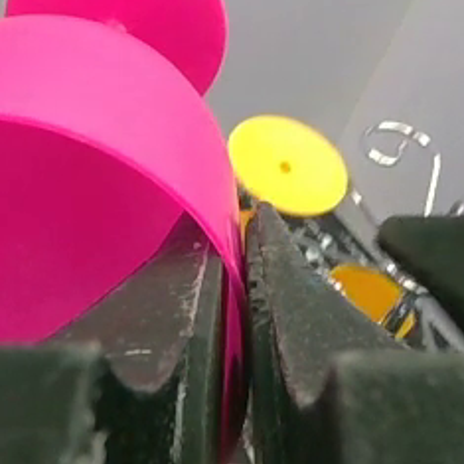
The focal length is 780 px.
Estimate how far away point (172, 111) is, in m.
0.133
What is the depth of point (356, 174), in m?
1.144
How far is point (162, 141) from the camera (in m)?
0.118
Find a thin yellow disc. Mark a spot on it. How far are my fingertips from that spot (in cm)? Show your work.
Where the fingertips would meet: pixel (236, 220), depth ≈ 14.9 cm
Thin yellow disc: pixel (293, 170), depth ≈ 45.4 cm
Forward = object depth − fingertip depth = 45.4 − 14.9 = 30.5 cm
Right of the fingertips ≈ 2.9 cm
Down from the fingertips ≈ 1.0 cm
Distance = √(forward² + right² + down²) = √(30.5² + 2.9² + 1.0²) = 30.7 cm
